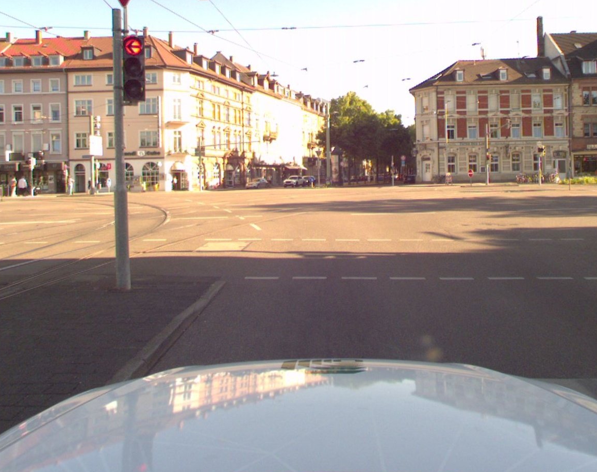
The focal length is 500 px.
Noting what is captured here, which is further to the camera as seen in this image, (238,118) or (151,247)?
(238,118)

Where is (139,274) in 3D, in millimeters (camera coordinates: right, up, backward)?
(-2288, -519, -7496)

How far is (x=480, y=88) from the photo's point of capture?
180ft

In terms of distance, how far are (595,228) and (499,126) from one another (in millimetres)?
47742

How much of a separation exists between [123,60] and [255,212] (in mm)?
12136

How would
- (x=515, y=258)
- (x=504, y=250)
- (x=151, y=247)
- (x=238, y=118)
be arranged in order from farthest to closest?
(x=238, y=118) > (x=151, y=247) > (x=504, y=250) > (x=515, y=258)

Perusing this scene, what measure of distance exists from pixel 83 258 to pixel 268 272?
3.59 m

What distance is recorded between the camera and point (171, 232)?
40.7 ft

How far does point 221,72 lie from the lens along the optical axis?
70.3 metres

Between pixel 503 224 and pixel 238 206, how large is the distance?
1164 cm

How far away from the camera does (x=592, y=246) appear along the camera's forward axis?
31.2 feet

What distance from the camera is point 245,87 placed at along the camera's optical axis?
71.4 m

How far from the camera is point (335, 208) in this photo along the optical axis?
1914cm

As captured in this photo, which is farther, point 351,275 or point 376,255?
point 376,255

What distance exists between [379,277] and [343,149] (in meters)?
66.4

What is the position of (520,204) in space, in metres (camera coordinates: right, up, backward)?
(8.92, 1.28, -19.67)

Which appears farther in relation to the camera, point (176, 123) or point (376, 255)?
point (176, 123)

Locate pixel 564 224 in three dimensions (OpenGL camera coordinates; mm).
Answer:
(7095, 328, -13078)

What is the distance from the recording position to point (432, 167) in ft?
186

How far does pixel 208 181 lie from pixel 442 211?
4944 centimetres

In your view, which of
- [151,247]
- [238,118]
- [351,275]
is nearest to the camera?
[351,275]

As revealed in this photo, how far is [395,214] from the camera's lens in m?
16.3

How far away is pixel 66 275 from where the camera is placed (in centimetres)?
741
